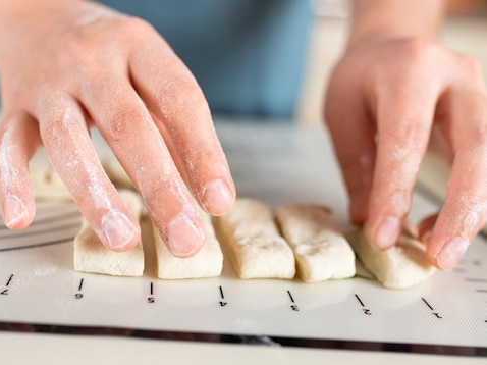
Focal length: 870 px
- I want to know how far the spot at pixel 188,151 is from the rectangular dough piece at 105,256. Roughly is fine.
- 2 in
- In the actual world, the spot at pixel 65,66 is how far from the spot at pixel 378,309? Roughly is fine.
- 6 in
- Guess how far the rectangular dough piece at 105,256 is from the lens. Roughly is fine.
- 13 in
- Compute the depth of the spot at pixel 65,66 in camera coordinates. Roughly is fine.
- 14 in
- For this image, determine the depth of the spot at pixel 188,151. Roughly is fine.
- 13 in
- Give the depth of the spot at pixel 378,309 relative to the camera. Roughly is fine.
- 13 in
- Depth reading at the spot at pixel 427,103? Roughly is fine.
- 14 in
